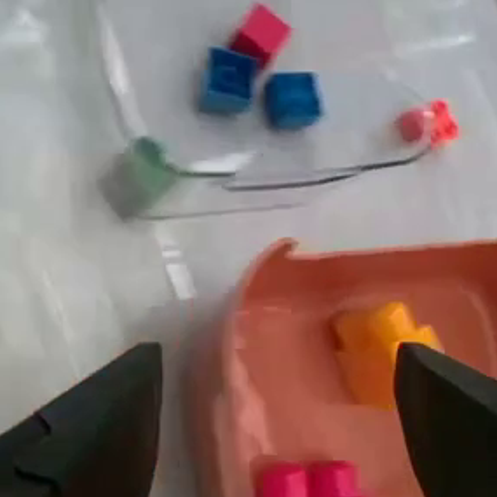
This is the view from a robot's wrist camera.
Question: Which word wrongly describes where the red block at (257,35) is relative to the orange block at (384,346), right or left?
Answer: right

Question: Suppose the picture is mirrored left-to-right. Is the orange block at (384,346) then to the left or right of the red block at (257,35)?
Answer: left

